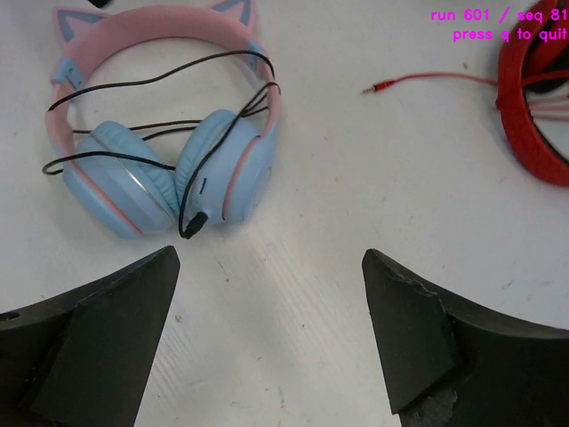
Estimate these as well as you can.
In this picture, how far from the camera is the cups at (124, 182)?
22 cm
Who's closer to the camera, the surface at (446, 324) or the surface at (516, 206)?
The surface at (446, 324)
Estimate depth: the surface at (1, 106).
29 cm
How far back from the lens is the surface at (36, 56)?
30 cm
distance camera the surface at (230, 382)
27 cm
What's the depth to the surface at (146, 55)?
32 cm
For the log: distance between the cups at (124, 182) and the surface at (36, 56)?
18 cm
